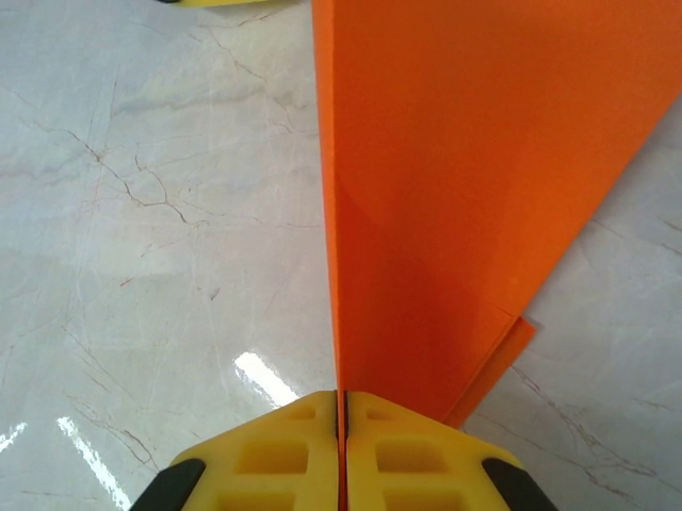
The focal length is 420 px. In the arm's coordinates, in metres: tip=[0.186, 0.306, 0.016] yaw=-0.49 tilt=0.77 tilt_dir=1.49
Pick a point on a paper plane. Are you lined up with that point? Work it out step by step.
Paper plane: at (458, 181)
Going straight down, the gripper lands at: (354, 410)
Offset right in the picture ≈ 0.029 m
Offset up in the picture ≈ 0.053 m
Picture right, in the arm's axes = (cos(yaw), sin(yaw)) = (cos(-0.49), sin(-0.49)) = (0.882, -0.471)
Picture up, in the arm's axes = (-sin(yaw), cos(yaw)) = (0.471, 0.882)
Move = offset right × picture right + offset up × picture up = 0.029 × (0.882, -0.471) + 0.053 × (0.471, 0.882) = (0.051, 0.033) m
Target = tip + move = (0.186, 0.306) + (0.051, 0.033) = (0.237, 0.339) m
Length of the move = √(0.051² + 0.033²) = 0.061 m
Lined up (within 0.02 m)? 0.061 ≥ 0.02, so no
